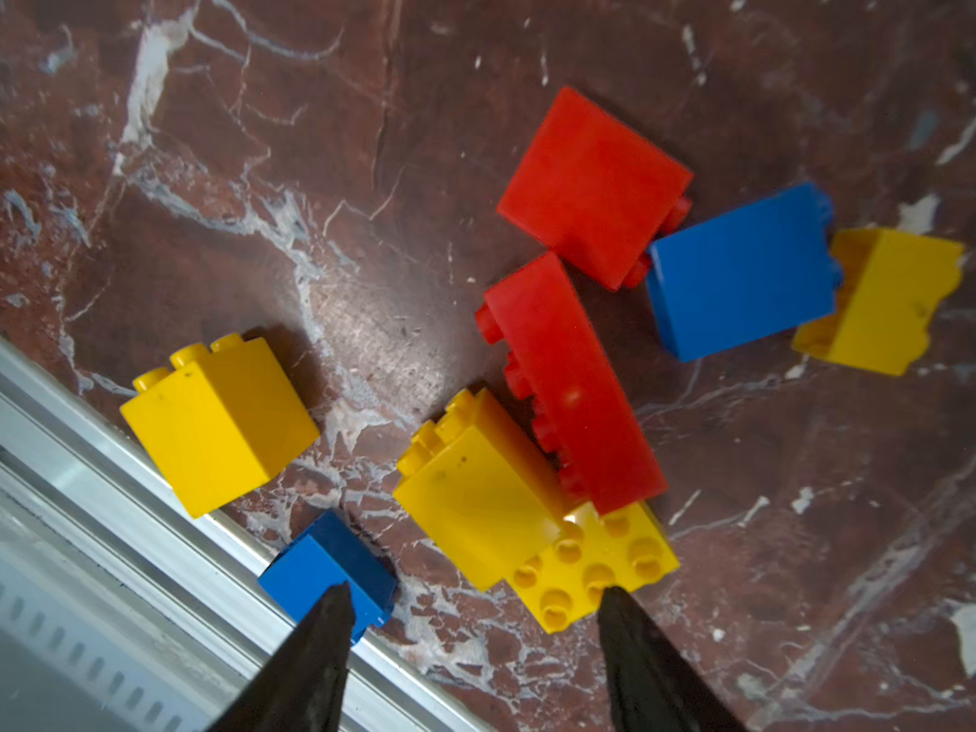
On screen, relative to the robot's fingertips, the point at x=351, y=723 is lower.
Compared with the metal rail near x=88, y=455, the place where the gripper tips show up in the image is lower.
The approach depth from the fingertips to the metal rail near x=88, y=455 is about 3.0 in.
